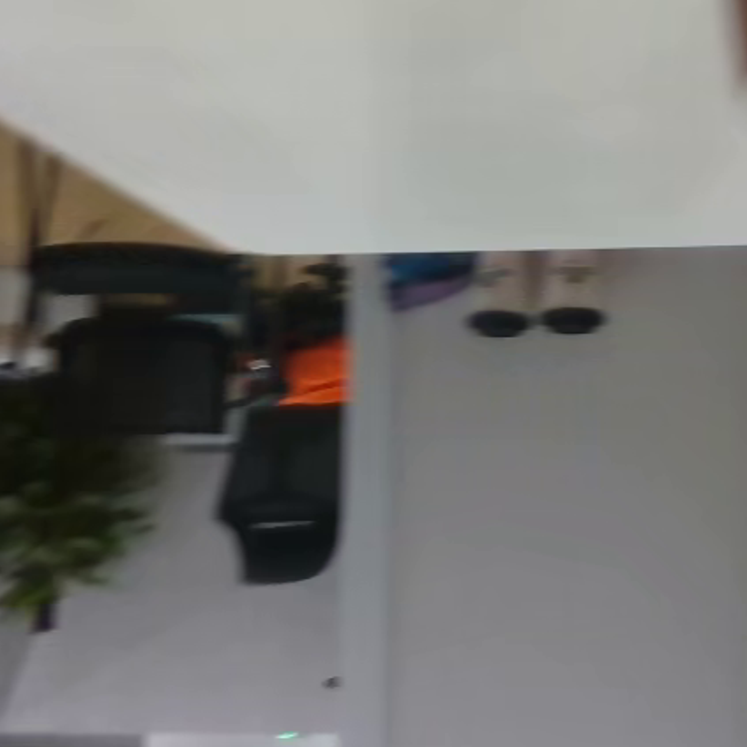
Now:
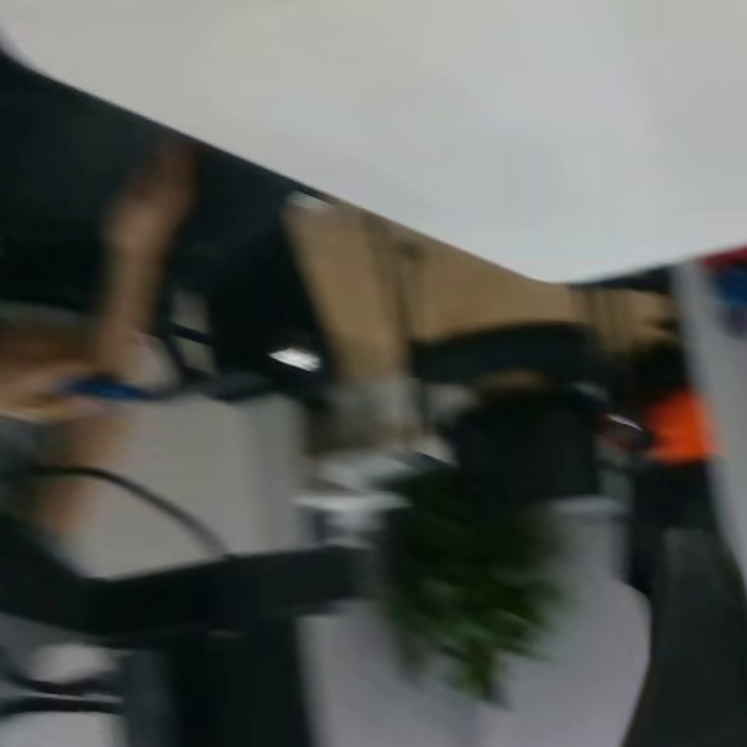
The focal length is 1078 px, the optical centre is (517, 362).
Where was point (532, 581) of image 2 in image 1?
[120, 509]
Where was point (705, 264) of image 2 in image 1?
hidden
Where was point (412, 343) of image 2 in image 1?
[35, 245]
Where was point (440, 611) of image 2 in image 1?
[13, 532]
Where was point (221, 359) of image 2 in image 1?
out of view
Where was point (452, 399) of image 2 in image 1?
[69, 310]
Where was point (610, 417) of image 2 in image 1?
[243, 357]
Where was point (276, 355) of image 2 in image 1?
out of view
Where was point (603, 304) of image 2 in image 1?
hidden
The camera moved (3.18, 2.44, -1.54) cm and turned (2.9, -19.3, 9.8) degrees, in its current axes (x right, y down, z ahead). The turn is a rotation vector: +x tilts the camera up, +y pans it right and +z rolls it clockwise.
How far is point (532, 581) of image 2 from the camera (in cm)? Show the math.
In image 1: (120, 509)
Lens distortion: small
Corrected for the turn = (120, 509) rotated by (-2.9, 19.3, -9.8) degrees = (530, 587)
Parallax in y = 587 − 581 = 6 px, too small to triangulate
Estimated depth ≈ 524.7 cm
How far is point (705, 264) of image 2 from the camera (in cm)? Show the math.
In image 1: hidden, so can't triangulate
Estimated depth ≈ 156.6 cm
